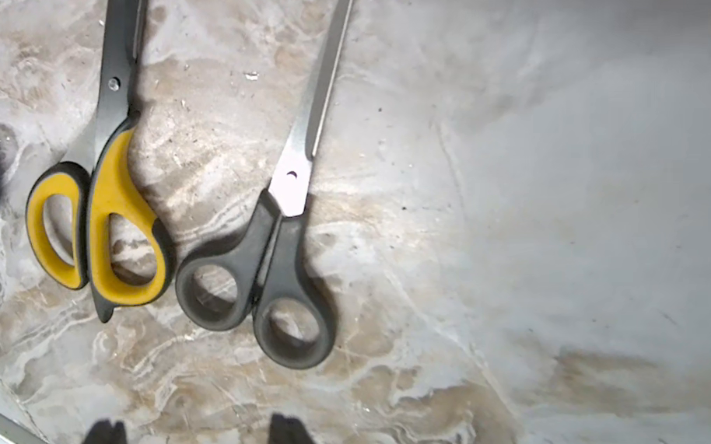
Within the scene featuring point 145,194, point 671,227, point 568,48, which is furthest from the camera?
point 145,194

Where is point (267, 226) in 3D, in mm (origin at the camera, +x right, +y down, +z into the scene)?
(-32, 2, 186)

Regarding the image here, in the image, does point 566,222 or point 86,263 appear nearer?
point 566,222

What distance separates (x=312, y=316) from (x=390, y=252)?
0.139ft

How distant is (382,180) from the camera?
0.18 m

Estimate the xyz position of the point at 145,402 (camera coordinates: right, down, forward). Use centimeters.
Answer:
(-10.5, 8.5, 25.7)

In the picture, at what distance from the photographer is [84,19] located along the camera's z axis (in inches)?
6.51

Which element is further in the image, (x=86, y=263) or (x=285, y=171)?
(x=86, y=263)

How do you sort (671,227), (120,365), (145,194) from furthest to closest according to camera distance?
(120,365) → (145,194) → (671,227)

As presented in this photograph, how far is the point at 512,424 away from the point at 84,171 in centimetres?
18.0

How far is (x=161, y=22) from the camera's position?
163mm

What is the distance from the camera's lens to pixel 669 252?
17.8 cm

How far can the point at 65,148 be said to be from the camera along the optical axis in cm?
19.3

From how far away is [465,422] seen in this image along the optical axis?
22.3 cm

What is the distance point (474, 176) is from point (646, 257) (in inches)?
1.91

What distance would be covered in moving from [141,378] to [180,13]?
0.17 metres

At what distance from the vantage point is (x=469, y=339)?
204 mm

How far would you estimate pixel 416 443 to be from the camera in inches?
9.15

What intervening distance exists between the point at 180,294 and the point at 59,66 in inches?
3.85

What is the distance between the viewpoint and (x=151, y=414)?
0.26 m

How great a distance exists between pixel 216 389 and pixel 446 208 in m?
0.13

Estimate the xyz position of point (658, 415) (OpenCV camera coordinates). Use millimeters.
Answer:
(88, 53, 205)

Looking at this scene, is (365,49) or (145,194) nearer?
(365,49)
